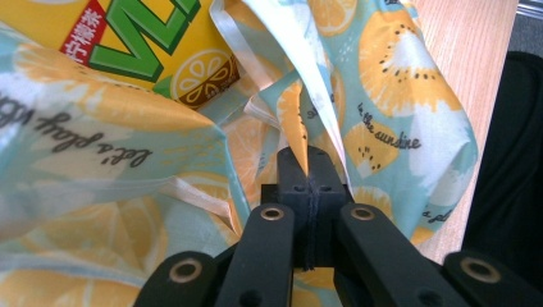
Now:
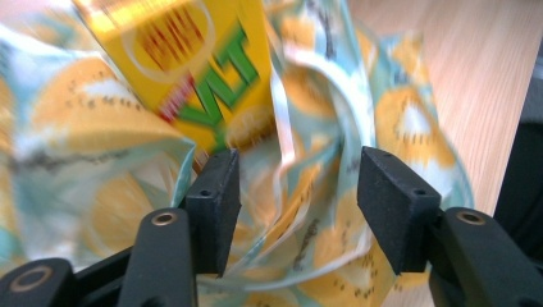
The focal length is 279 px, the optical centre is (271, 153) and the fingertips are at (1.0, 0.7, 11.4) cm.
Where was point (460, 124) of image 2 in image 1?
[445, 54]
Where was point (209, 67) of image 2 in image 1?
out of view
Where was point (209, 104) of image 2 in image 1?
[134, 42]
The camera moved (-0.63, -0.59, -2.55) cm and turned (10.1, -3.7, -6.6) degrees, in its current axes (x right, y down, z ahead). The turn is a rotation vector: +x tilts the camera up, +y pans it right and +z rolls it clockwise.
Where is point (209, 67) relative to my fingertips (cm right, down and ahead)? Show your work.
Same point in image 1: out of view, so can't triangulate
Depth by eye ~ 12.1 cm
Right of the camera = (x - centre x) * depth / focal length = (209 - 271) * 12.1 / 279 = -2.7 cm
Down from the camera = (y - centre y) * depth / focal length = (67 - 153) * 12.1 / 279 = -3.7 cm
From the fingertips = (right, down, depth) - fingertips = (-2.7, -3.7, 12.1) - (1.0, 0.7, 11.4) = (-3.7, -4.4, 0.7) cm
Between the fingers? no
